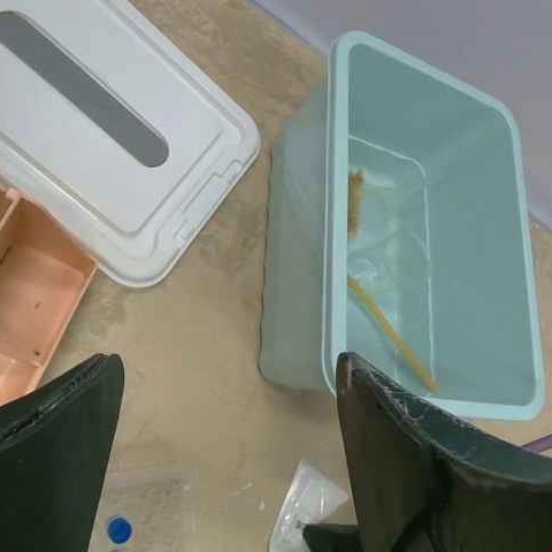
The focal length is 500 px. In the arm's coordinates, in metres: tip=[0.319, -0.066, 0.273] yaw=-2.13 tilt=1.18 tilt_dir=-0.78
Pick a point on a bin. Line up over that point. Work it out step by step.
Bin: pixel (397, 123)
Where the gripper would land: (77, 402)
Gap right in the image: about 0.255 m
Gap up in the image: about 0.268 m
Image right, in the arm's axes = (cos(yaw), sin(yaw)) = (cos(-2.13), sin(-2.13)) = (-0.531, -0.848)
Image up, in the arm's axes = (-sin(yaw), cos(yaw)) = (0.848, -0.531)
Move = gap right * image right + gap up * image up = 0.255 * (-0.531, -0.848) + 0.268 * (0.848, -0.531) = (0.092, -0.359) m
New position = tip + move = (0.319, -0.066) + (0.092, -0.359) = (0.411, -0.425) m
Distance to move = sqrt(0.092^2 + (-0.359)^2) = 0.371 m
Already lined up (within 0.02 m)? 0.371 >= 0.02, so no
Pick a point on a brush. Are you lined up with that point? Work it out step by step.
Brush: pixel (359, 175)
Where the gripper would land: (77, 402)
Gap right in the image: about 0.260 m
Gap up in the image: about 0.246 m
Image right, in the arm's axes = (cos(yaw), sin(yaw)) = (cos(-2.13), sin(-2.13)) = (-0.531, -0.848)
Image up, in the arm's axes = (-sin(yaw), cos(yaw)) = (0.848, -0.531)
Move = gap right * image right + gap up * image up = 0.260 * (-0.531, -0.848) + 0.246 * (0.848, -0.531) = (0.071, -0.351) m
New position = tip + move = (0.319, -0.066) + (0.071, -0.351) = (0.390, -0.417) m
Distance to move = sqrt(0.071^2 + (-0.351)^2) = 0.358 m
Lined up (within 0.02 m)? 0.358 >= 0.02, so no
